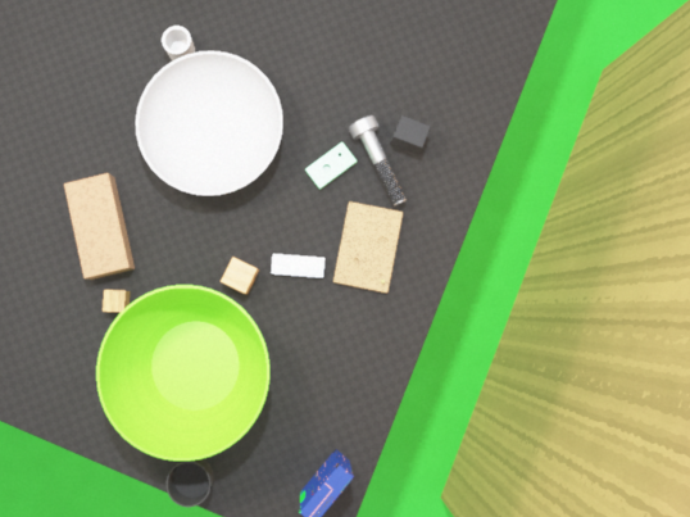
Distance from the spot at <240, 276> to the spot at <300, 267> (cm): 8.3
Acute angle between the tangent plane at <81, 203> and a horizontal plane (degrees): 0
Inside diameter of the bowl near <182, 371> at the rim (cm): 20.0
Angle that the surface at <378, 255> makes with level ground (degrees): 0
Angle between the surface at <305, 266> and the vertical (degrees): 90
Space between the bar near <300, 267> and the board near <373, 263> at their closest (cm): 1.5
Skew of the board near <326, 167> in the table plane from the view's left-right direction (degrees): 37
